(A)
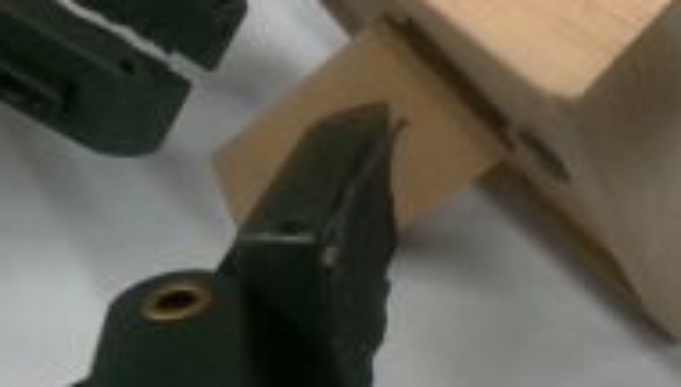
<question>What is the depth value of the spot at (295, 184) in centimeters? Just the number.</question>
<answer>8.2</answer>
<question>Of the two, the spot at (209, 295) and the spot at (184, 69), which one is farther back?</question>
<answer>spot at (184, 69)</answer>
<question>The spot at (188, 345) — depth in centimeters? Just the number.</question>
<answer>6.6</answer>
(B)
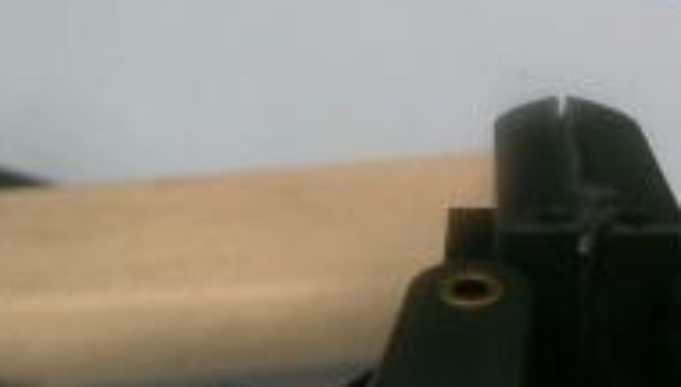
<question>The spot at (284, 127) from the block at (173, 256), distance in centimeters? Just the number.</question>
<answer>21.0</answer>
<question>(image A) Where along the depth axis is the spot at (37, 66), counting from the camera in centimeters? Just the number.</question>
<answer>15.7</answer>
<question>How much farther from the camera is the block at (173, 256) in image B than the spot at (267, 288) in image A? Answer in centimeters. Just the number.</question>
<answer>4.6</answer>
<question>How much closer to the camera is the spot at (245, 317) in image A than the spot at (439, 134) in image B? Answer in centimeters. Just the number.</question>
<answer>24.4</answer>
